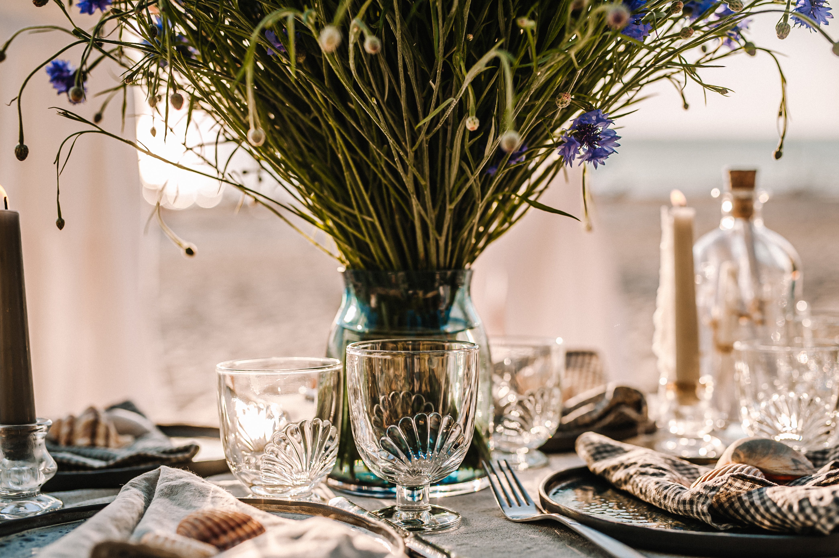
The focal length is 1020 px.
1. Figure out whether the clear glass bottle or the spot at pixel [321, 411] is nearer the camera.
a. the spot at pixel [321, 411]
b. the clear glass bottle
a.
2. Quick one: depth of the glass vase at [410, 320]?
a. 373.9 centimeters
b. 82.8 centimeters
c. 176.0 centimeters
b.
3. Taking depth into account, what's the distance between the clear glass bottle at [741, 286] and the seashell at [768, 458]?
a. 31.8 centimeters
b. 46.5 centimeters
a.
4. What's the as-the-crow-flies distance from the glass vase at [410, 320] to the spot at pixel [702, 350]?
a. 37.8 centimeters
b. 21.0 centimeters
a.
5. Give an estimate of the distance between the spot at pixel [321, 411] and the spot at pixel [42, 176].
a. 42.6 centimeters
b. 21.7 centimeters
c. 83.7 centimeters
d. 164.3 centimeters
c.
6. distance camera the seashell at [768, 458]
a. 26.1 centimeters
b. 75.5 centimeters
c. 37.2 centimeters
d. 53.0 centimeters
b.
7. what depth is the spot at pixel [702, 350] at
a. 105.5 centimeters
b. 56.7 centimeters
a.
8. Of the two, the spot at pixel [42, 176] and the spot at pixel [113, 472], which is closest to the camera?
a. the spot at pixel [42, 176]
b. the spot at pixel [113, 472]
b.
